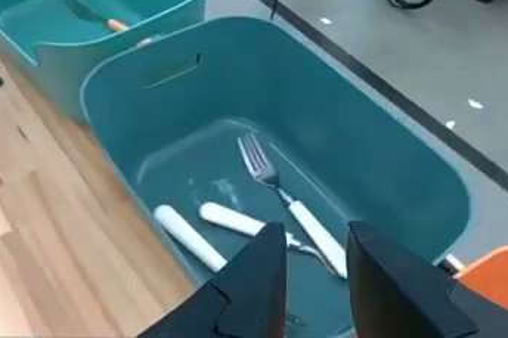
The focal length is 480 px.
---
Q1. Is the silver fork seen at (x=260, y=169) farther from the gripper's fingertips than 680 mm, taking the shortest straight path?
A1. No

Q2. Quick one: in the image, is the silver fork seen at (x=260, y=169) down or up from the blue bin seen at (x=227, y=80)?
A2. down

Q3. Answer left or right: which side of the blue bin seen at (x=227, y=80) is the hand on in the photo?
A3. right

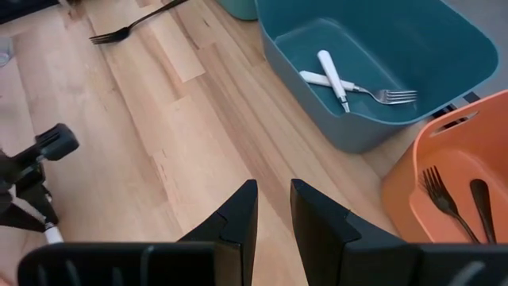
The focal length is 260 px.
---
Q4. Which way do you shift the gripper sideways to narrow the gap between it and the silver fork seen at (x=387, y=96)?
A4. right

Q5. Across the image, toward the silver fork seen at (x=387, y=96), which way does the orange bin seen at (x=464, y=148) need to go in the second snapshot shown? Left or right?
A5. left

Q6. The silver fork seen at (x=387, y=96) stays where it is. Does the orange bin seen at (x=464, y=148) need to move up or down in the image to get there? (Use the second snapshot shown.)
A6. up

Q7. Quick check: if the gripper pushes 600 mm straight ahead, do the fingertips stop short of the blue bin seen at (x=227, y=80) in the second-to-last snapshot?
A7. No

